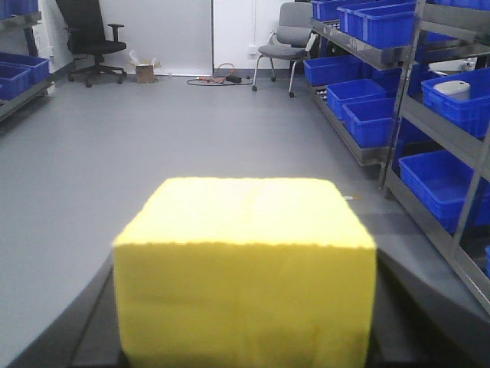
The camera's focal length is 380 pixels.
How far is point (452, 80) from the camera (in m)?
1.636
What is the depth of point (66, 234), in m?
1.766
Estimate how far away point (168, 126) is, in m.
3.094
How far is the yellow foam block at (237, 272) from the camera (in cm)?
7.4
